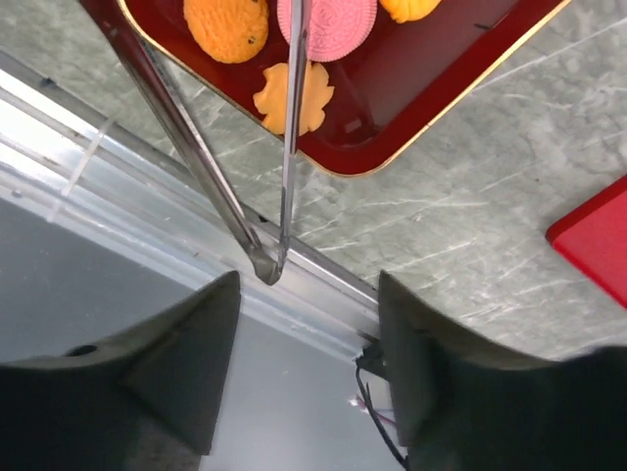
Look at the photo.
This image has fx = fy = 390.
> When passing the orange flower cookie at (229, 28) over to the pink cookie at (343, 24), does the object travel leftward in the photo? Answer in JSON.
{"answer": "no"}
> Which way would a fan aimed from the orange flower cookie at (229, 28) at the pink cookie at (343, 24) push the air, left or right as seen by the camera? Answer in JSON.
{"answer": "right"}
